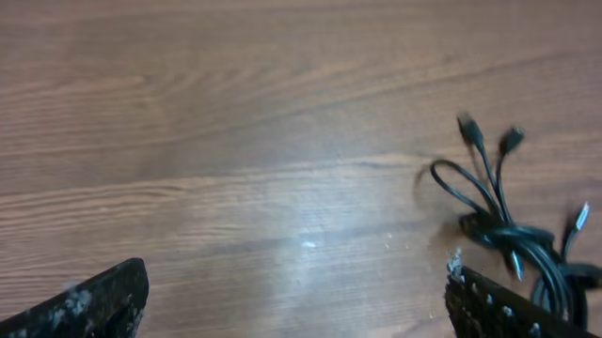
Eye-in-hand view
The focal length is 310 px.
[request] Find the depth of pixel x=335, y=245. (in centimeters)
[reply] 29.3 cm.
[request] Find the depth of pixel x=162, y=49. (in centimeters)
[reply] 34.7 cm.
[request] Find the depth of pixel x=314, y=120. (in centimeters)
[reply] 33.4 cm.
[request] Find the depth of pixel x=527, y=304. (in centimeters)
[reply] 6.8 cm.
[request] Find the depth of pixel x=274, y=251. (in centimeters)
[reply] 28.7 cm.
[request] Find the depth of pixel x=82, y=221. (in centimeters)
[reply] 28.0 cm.
